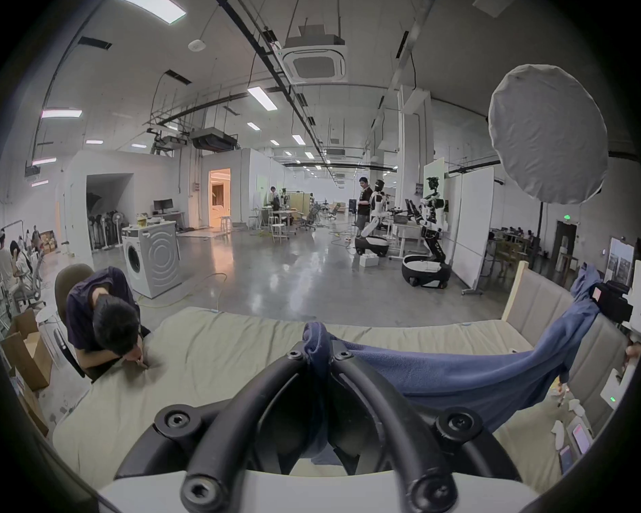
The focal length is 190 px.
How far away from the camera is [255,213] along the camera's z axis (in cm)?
662.2

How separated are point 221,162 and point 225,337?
24.162ft

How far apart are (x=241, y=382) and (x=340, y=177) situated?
6929mm

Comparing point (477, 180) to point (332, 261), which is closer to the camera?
point (477, 180)

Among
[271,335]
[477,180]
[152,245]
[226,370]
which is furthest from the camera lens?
[477,180]

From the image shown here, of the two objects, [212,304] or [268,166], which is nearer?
[212,304]

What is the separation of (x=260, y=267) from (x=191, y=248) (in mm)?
2321

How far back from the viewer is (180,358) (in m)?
0.58

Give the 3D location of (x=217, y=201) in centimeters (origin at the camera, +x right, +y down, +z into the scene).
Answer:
(-400.2, -213.9, 664.6)

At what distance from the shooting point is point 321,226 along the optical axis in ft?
21.59

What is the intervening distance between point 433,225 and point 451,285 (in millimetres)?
1028

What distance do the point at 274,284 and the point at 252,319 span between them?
1618 mm

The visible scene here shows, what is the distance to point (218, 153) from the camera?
6013 mm

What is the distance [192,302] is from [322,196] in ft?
19.08

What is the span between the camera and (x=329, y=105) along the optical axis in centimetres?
551.1

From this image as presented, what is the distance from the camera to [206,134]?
4692 mm

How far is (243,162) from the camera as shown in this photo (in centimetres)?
607.4

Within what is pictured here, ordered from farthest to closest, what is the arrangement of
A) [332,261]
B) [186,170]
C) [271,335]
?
[186,170] → [332,261] → [271,335]

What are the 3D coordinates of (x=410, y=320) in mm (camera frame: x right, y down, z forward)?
(898, 639, 1737)

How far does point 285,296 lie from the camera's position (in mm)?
2201

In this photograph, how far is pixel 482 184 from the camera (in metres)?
2.00

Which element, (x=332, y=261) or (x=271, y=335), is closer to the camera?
(x=271, y=335)

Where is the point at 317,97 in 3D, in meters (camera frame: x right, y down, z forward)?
(-0.096, -5.371, 5.112)
